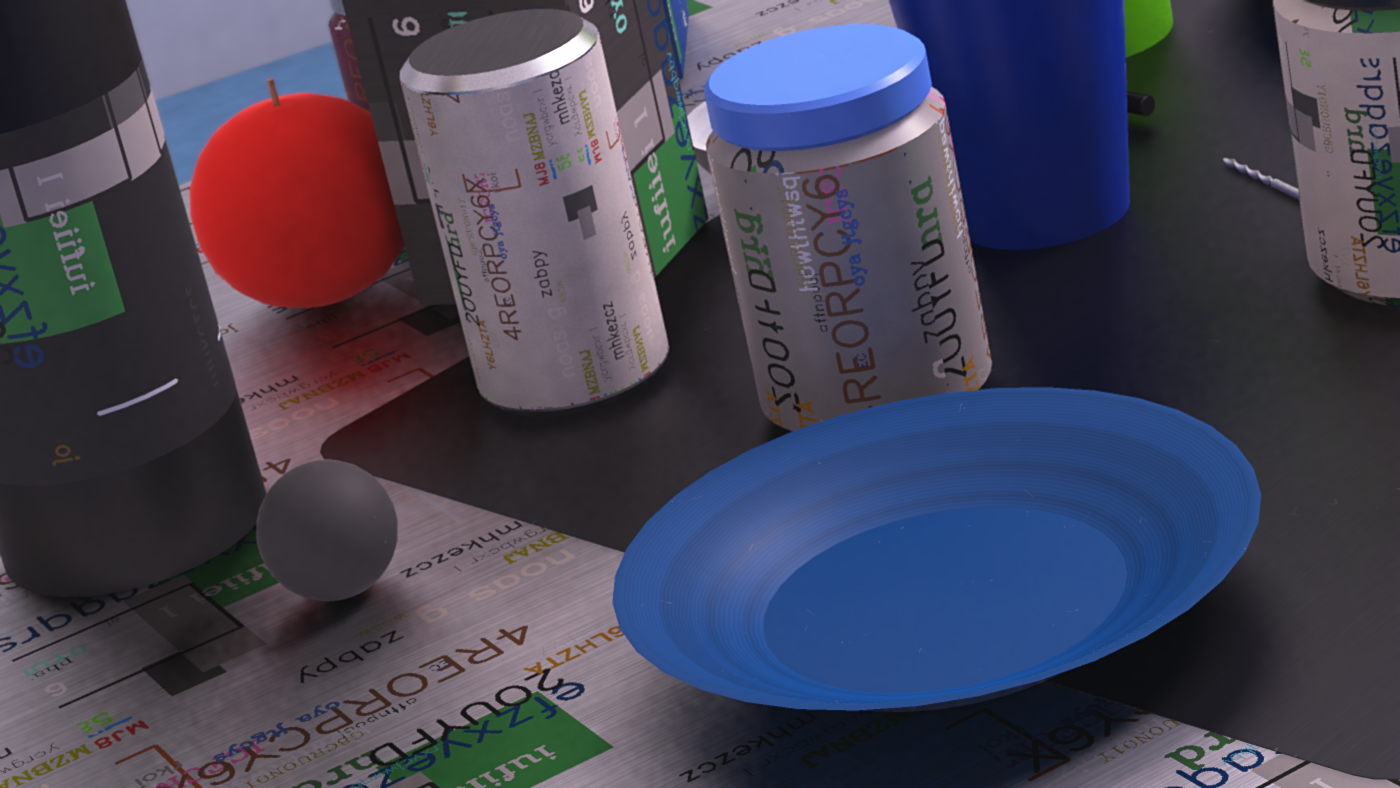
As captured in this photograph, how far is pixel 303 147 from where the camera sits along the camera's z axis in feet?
3.917

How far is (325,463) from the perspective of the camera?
1005mm

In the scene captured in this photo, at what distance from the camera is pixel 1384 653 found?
0.867 metres

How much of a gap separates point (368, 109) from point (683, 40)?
0.199 m

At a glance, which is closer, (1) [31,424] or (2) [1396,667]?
(2) [1396,667]

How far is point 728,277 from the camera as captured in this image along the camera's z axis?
1.182m

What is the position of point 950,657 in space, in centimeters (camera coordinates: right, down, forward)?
(6.8, 7.1, 90.1)

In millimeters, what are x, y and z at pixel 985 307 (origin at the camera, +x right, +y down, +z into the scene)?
(95, -29, 1115)

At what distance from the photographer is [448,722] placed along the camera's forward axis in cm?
93.3

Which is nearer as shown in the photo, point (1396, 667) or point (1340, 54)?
point (1396, 667)

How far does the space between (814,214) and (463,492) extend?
0.504 ft

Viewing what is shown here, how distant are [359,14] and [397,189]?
2.64 inches

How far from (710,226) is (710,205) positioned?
0.022m

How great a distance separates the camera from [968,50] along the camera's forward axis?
1114 mm

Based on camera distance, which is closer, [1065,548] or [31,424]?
[1065,548]

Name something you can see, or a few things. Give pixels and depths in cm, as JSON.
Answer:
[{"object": "jar", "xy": [844, 223], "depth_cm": 100.2}]

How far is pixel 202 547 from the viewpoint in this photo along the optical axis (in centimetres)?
105.7

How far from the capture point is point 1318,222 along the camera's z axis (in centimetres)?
105.6
